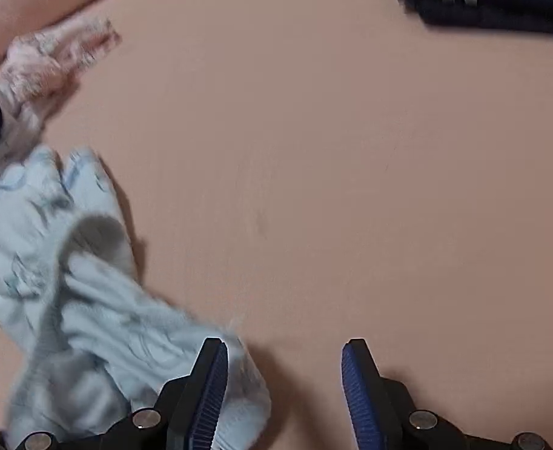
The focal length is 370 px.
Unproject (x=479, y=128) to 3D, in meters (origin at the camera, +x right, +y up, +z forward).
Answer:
(0.127, 0.064, 0.207)

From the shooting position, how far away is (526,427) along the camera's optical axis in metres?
0.120

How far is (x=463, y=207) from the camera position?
0.185m

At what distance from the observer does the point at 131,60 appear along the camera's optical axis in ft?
1.407

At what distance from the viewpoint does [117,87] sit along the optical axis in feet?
1.309

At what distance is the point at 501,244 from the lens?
0.549 feet

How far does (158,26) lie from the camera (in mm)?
464

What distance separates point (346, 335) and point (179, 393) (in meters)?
0.105

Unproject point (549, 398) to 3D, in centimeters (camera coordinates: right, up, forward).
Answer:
(12.5, -7.6, 12.2)

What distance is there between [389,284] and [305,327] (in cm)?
4.7

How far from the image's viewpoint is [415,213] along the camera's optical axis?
192mm

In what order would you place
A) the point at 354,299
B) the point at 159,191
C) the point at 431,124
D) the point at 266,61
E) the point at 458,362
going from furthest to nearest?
1. the point at 266,61
2. the point at 159,191
3. the point at 431,124
4. the point at 354,299
5. the point at 458,362

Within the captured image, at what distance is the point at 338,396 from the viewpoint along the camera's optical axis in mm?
157

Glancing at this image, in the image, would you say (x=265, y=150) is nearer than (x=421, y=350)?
No

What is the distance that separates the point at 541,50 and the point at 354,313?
0.877ft

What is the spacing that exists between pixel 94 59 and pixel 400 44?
452mm

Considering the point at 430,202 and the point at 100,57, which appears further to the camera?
the point at 100,57

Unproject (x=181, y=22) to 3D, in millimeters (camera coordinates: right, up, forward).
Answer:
(-127, 275, 439)

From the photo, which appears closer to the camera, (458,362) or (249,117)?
(458,362)

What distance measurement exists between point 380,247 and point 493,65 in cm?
17.9

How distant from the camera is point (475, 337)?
0.150m

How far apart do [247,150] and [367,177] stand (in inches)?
3.48

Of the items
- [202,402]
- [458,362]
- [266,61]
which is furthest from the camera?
[266,61]
